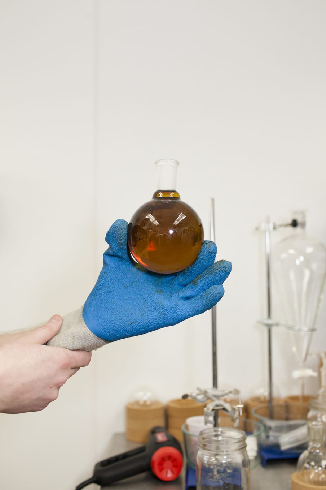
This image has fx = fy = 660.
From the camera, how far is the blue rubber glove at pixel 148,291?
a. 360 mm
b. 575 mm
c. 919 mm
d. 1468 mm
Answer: c
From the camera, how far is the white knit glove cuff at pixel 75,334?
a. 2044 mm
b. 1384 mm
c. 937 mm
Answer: c
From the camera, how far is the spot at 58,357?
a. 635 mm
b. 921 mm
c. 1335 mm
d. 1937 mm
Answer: b
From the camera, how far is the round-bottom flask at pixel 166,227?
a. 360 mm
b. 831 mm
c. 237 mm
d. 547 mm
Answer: b
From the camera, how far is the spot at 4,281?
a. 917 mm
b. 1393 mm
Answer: b
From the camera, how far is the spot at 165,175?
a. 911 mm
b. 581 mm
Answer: a
